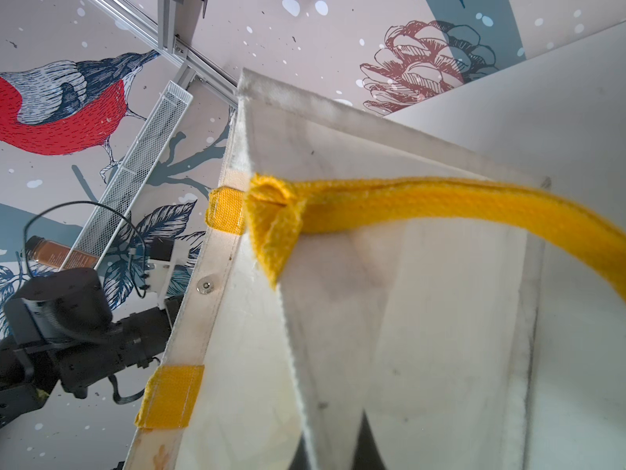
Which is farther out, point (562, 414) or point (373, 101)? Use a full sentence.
Ranking point (562, 414) and point (373, 101) by depth, the farther comes out as point (373, 101).

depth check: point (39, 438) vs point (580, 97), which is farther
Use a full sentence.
Looking at point (39, 438) and point (580, 97), the one further back is point (39, 438).

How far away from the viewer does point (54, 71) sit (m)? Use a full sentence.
The estimated depth of point (54, 71) from the camera is 0.633 m.

